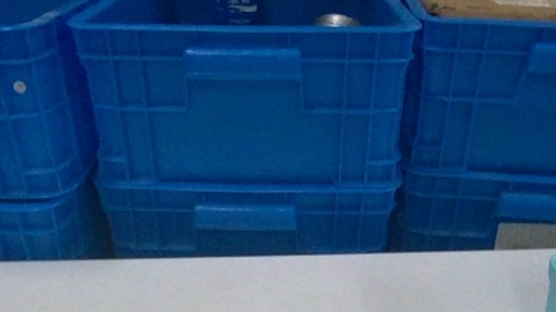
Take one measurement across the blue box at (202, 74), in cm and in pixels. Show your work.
True size: about 29.2 cm
Edge pixels: (88, 74), (405, 74)
Size in the image = 405 - 88 = 317 px
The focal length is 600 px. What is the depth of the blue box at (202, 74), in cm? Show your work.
Distance from the camera = focal length * true size / size in the image = 600 * 29.2 / 317 = 55.3 cm
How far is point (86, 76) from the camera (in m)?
0.594
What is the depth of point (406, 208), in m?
0.675
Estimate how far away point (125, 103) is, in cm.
57.0
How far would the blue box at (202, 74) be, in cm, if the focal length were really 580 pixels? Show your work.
Distance from the camera = focal length * true size / size in the image = 580 * 29.2 / 317 = 53.4 cm
